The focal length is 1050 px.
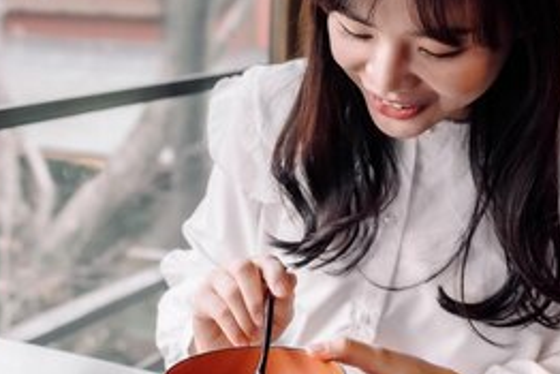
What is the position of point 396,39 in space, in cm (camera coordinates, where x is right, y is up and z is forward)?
(14, 17, 125)

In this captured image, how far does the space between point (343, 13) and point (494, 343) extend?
56 cm

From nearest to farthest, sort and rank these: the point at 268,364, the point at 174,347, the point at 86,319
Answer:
the point at 268,364
the point at 174,347
the point at 86,319

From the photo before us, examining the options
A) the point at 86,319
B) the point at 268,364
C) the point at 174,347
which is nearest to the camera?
the point at 268,364

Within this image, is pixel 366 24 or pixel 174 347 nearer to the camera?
pixel 366 24

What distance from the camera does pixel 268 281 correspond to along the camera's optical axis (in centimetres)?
120

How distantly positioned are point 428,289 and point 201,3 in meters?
2.32

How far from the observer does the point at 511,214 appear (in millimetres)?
1478

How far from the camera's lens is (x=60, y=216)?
11.2ft

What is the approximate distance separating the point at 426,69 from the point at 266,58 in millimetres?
2169

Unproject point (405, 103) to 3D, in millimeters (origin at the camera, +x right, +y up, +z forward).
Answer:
(151, 101, 1292)

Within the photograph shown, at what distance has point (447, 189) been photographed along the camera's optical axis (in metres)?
1.58

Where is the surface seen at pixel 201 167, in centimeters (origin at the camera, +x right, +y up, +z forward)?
(-27, 7, 368)

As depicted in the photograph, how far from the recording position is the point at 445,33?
1.23 meters

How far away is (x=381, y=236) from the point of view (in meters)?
1.59

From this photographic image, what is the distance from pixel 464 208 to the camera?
1564mm

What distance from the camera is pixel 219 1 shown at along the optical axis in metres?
3.65

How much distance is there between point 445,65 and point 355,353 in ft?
1.21

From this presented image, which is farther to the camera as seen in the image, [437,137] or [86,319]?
[86,319]

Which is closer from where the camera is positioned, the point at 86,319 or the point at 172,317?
the point at 172,317

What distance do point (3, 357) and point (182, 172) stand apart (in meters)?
2.10

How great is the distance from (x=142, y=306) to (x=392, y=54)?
2.29 meters

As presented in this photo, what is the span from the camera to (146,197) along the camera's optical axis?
12.1ft
